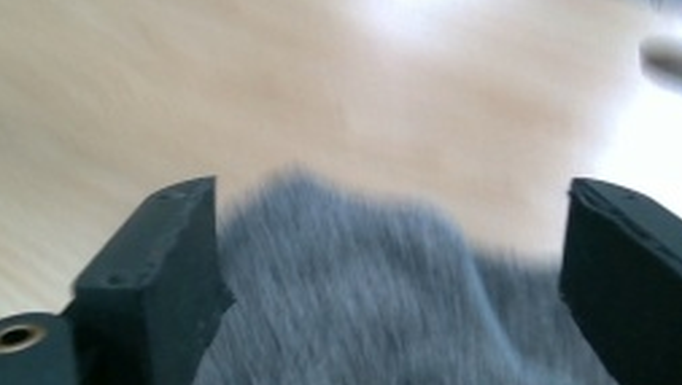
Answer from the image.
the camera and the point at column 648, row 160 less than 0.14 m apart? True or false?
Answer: false
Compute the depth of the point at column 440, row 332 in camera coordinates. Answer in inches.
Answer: about 7.5 in
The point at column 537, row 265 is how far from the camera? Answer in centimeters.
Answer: about 21.6 cm
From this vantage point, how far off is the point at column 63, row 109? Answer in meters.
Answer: about 0.270 m
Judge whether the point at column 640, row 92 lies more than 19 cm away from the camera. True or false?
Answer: true
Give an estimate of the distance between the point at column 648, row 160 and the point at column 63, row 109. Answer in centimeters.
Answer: about 27.1 cm
